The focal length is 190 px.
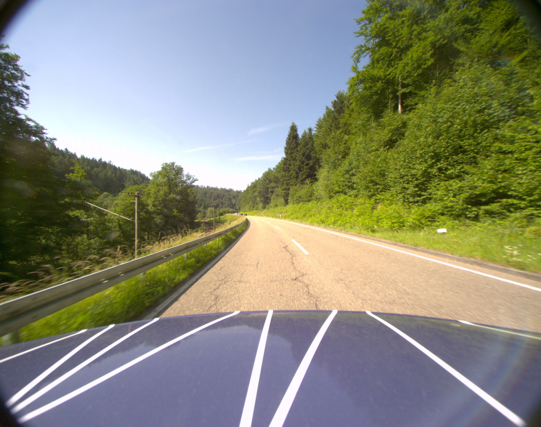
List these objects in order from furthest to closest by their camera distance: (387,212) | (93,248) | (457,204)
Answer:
(93,248), (387,212), (457,204)

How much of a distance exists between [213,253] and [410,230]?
10.3m

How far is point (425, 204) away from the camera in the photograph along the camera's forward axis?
11599mm

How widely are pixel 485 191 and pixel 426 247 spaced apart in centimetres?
355

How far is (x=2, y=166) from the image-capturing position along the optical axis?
681 inches

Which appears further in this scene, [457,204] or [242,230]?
[242,230]

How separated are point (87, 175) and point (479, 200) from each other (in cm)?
4907

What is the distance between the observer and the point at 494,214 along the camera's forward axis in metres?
7.79

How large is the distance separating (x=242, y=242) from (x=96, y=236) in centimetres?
4229

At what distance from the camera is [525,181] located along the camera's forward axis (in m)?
6.83

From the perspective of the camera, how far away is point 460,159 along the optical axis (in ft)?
33.4

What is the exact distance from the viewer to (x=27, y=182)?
1964 cm

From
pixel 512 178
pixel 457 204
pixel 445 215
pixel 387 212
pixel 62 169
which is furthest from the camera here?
pixel 62 169

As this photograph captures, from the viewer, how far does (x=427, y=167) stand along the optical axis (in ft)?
35.4

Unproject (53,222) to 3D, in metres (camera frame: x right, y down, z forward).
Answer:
(-22.52, 0.72, 19.61)

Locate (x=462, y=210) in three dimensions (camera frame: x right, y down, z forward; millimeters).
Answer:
(8333, -247, 8281)

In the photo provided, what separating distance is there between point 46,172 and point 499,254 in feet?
112

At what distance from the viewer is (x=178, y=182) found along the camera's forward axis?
72863 mm

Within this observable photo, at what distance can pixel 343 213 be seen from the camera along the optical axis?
1874 cm

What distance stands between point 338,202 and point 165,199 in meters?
63.0

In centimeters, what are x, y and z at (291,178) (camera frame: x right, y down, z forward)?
(540, -1018, 5269)

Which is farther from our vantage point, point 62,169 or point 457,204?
point 62,169

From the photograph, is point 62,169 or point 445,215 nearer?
point 445,215
